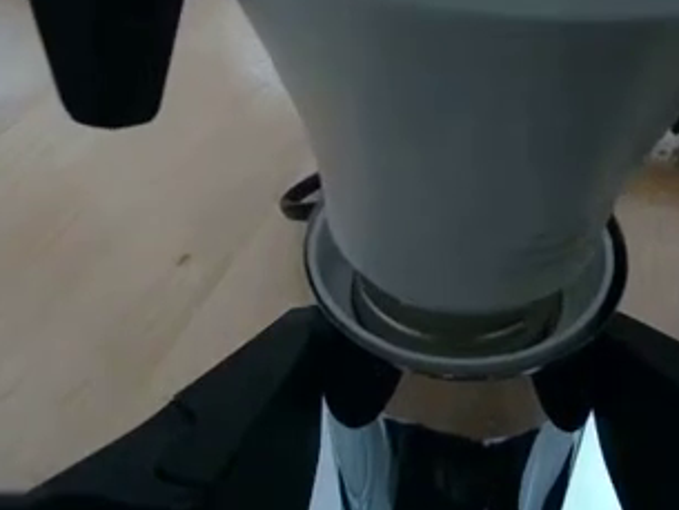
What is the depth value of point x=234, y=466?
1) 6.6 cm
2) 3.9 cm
1)

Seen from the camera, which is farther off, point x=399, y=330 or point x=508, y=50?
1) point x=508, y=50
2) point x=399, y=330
2)

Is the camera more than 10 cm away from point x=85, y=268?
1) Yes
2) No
1)

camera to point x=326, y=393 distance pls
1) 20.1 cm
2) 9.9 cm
2)

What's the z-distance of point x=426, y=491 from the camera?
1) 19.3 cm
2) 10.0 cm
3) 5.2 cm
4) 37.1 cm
2)

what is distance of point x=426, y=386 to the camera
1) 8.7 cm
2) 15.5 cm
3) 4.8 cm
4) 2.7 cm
1)

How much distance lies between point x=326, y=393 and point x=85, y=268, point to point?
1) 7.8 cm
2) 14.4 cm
2)

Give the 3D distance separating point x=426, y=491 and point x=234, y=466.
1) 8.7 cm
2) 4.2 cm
2)

